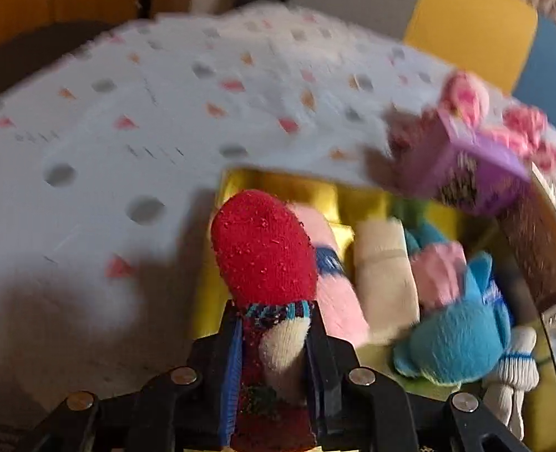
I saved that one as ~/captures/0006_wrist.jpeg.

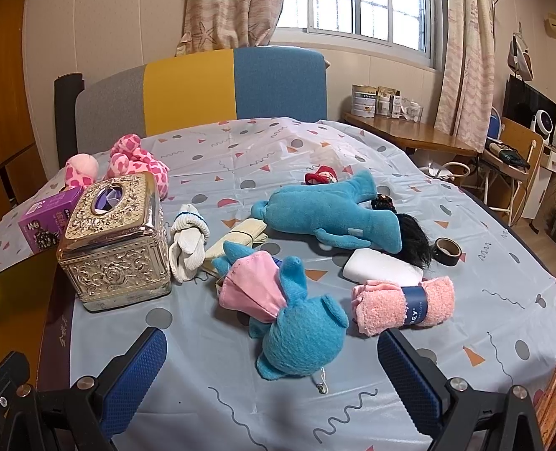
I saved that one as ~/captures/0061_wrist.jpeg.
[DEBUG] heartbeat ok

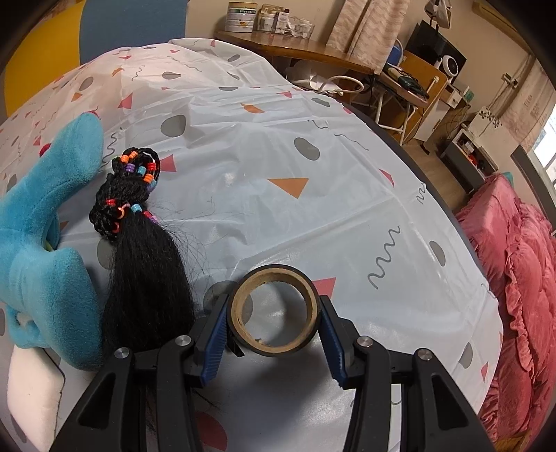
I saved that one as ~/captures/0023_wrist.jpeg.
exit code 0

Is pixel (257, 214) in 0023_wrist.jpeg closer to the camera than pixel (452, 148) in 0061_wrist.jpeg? yes
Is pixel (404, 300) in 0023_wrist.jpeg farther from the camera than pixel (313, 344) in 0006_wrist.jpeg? yes
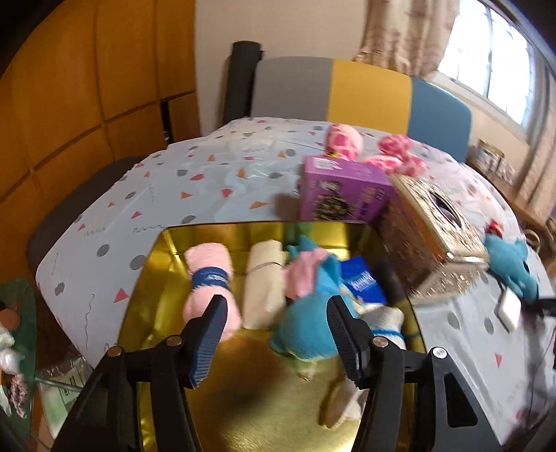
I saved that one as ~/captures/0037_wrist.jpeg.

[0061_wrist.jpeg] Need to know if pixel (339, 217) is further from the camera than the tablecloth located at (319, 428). yes
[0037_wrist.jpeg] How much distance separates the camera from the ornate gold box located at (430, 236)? approximately 7 in
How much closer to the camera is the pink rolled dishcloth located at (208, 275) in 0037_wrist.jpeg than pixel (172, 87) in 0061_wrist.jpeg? 25 in
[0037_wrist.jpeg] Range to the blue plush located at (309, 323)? approximately 6 in
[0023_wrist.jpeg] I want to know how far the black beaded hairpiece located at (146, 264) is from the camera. approximately 3 in
